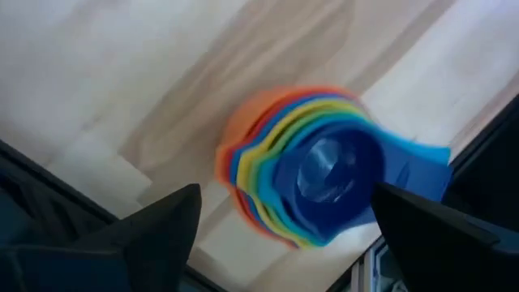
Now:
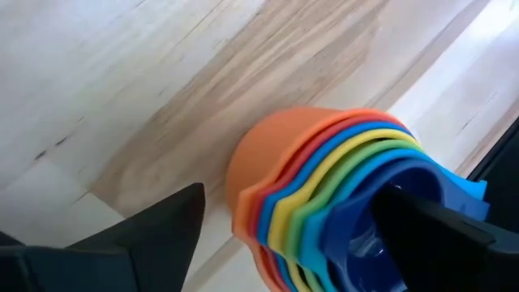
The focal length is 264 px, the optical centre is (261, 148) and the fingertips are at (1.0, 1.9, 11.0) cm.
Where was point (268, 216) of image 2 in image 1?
[236, 165]
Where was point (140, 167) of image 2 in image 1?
[155, 137]
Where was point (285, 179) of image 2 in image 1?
[249, 138]
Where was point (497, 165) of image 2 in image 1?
[494, 139]
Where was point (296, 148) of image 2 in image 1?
[259, 116]
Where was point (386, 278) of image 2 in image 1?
[337, 218]
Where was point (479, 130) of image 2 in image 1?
[475, 106]
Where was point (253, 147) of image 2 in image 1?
[238, 120]
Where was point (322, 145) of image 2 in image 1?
[278, 112]
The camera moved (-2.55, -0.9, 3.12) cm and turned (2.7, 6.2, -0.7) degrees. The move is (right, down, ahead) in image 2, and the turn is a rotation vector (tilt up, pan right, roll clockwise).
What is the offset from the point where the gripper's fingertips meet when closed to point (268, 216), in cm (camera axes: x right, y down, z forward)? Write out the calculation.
In image 1: (236, 165)
Lens distortion: small
Corrected for the turn = (236, 165) rotated by (-2.7, -6.2, 0.7) degrees = (206, 177)
Shift in x = 206 − 268 = -62 px
Pixels from centre = 206 − 261 = -55 px
Depth = (focal length × move right − pixels from centre × move ahead) ÷ shift = (264 × (-2.55) − (-55) × 3.12) ÷ (-62) = (-673.2 − (-171.6)) ÷ (-62) = -501.6 ÷ (-62) = 8.1 cm
Right of the camera = (x − centre x) × depth ÷ focal length = (268 − 261) × 8.1 ÷ 264 = 0.2 cm
Down from the camera = (y − centre y) × depth ÷ focal length = (216 − 148) × 8.1 ÷ 264 = 2.1 cm
From the fingertips = (right, down, depth) − fingertips = (0.2, 2.1, 8.1) − (1.0, 1.9, 11.0) = (-0.8, 0.2, -2.9) cm
Between the fingers? maybe
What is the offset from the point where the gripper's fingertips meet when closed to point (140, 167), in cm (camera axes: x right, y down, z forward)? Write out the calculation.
In image 1: (155, 137)
Lens distortion: small
Corrected for the turn = (155, 137) rotated by (-2.7, -6.2, 0.7) degrees = (120, 148)
Shift in x = 120 − 140 = -20 px
Pixels from centre = 120 − 261 = -141 px
Depth = (focal length × move right − pixels from centre × move ahead) ÷ shift = (264 × (-2.55) − (-141) × 3.12) ÷ (-20) = (-673.2 − (-439.92)) ÷ (-20) = -233.28 ÷ (-20) = 11.7 cm
Right of the camera = (x − centre x) × depth ÷ focal length = (140 − 261) × 11.7 ÷ 264 = -5.4 cm
Down from the camera = (y − centre y) × depth ÷ focal length = (167 − 148) × 11.7 ÷ 264 = 0.8 cm
From the fingertips = (right, down, depth) − fingertips = (-5.4, 0.8, 11.7) − (1.0, 1.9, 11.0) = (-6.4, -1.1, 0.7) cm
Between the fingers? no
